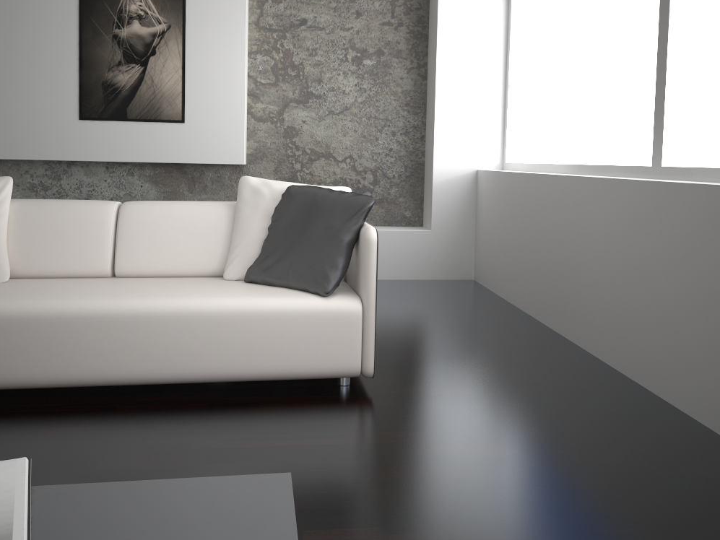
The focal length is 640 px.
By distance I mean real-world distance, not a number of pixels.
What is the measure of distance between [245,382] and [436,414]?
0.80m

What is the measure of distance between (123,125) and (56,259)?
2.00 m

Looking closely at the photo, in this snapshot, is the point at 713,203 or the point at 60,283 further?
the point at 60,283

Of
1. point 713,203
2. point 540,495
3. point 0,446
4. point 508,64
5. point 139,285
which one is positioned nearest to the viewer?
point 540,495

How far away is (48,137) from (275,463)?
3.52m

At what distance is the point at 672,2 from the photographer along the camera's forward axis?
9.09ft

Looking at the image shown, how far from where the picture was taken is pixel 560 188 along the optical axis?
11.4 feet

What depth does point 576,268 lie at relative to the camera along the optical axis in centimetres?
333

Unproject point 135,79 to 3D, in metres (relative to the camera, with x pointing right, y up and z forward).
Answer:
(-1.64, 1.38, 4.49)

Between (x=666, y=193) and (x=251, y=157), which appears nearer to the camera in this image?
(x=666, y=193)

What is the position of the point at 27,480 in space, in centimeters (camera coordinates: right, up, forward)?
(-62, -39, 124)

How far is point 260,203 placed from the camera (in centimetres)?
296

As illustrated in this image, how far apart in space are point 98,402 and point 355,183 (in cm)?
306

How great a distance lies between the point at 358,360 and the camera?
2.58 metres

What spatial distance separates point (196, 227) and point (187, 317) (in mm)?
677

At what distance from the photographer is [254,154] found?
497cm

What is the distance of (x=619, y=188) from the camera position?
2.88 metres

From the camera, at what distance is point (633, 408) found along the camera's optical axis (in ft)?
8.28

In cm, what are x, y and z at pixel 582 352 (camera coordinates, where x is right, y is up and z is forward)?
(110, -40, 323)

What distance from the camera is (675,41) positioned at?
2.80m

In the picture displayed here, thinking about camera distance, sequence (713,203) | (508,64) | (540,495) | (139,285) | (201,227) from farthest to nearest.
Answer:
(508,64)
(201,227)
(139,285)
(713,203)
(540,495)

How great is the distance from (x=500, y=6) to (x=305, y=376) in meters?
3.52

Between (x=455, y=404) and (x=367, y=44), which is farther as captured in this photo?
(x=367, y=44)
